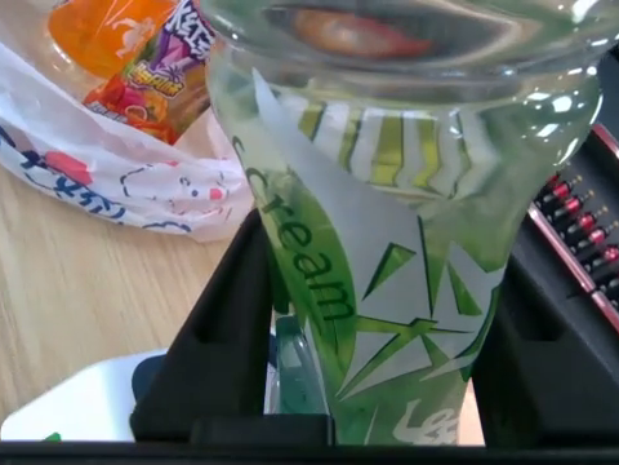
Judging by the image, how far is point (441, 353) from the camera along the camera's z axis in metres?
0.084

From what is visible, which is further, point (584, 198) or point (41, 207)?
point (584, 198)

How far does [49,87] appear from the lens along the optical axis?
0.232 meters

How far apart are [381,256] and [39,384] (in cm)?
19.5

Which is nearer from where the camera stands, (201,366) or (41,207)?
(201,366)

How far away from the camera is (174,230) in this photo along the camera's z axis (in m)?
0.300

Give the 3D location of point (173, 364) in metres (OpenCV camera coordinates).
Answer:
(-0.024, 0.023, 0.076)

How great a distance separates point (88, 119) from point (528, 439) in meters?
0.259

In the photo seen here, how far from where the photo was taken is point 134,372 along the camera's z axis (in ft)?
0.544

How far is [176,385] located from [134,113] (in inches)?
10.65

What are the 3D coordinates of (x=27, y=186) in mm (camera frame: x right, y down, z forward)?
(-165, -27, 256)

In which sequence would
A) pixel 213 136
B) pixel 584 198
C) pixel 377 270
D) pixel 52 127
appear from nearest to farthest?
pixel 377 270, pixel 52 127, pixel 213 136, pixel 584 198

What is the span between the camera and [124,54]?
1.137ft

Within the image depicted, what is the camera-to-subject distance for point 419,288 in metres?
0.074

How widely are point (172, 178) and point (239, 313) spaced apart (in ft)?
0.706

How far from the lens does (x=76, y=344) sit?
0.729ft

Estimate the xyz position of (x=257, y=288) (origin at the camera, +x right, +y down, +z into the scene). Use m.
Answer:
(-0.011, 0.013, 0.093)

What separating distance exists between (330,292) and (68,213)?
244 mm

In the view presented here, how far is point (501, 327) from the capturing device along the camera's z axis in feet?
0.270

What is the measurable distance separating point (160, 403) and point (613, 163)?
2.383 m

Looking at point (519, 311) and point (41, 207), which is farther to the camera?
point (41, 207)

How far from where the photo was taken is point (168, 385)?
0.072m

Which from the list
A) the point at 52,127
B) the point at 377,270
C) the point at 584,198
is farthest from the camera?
the point at 584,198
